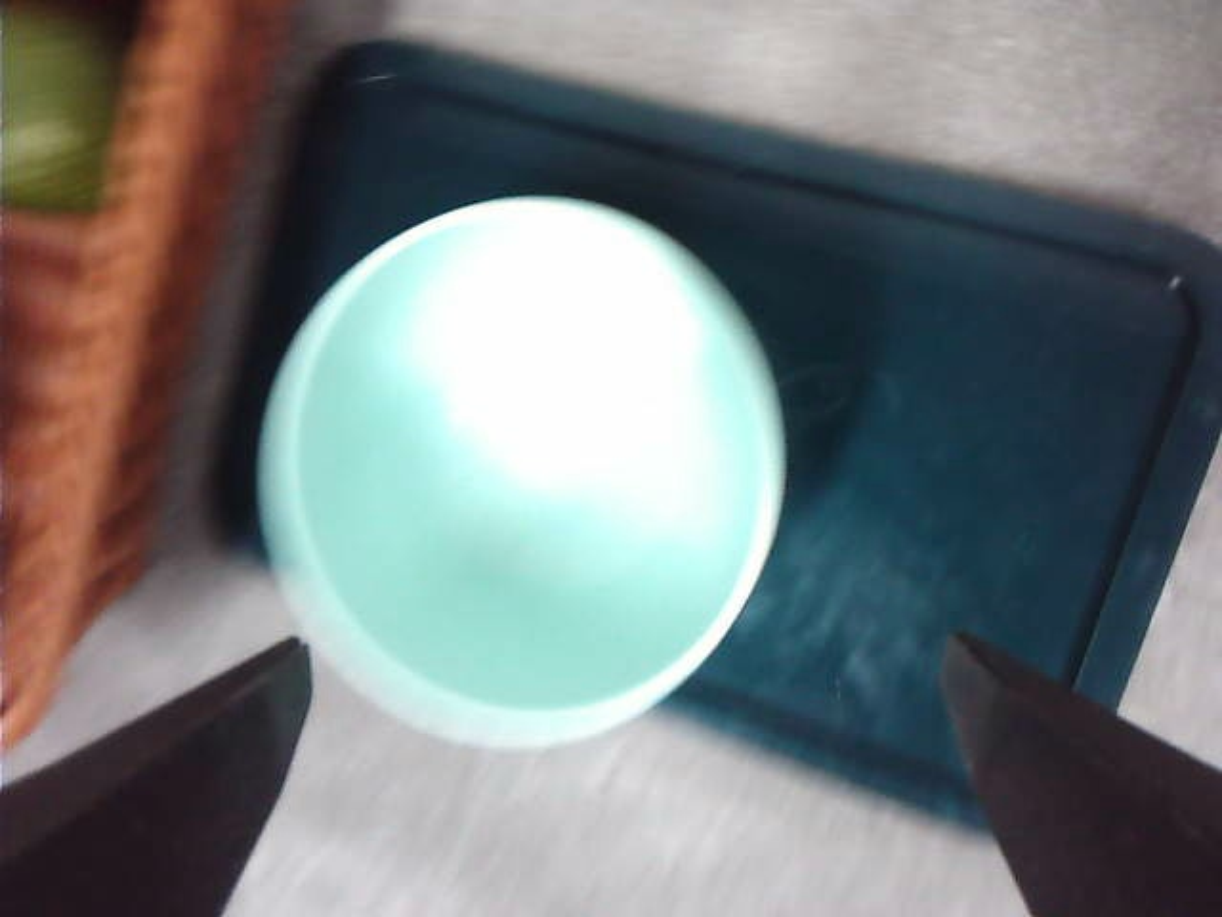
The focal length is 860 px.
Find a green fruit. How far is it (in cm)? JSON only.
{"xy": [62, 52], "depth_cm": 22.1}
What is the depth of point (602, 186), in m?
0.245
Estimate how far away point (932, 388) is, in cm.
22.9
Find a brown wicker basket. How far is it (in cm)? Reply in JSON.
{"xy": [96, 323], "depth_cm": 21.5}
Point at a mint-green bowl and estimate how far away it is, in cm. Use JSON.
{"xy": [524, 449], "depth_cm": 24.7}
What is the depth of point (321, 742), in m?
0.276
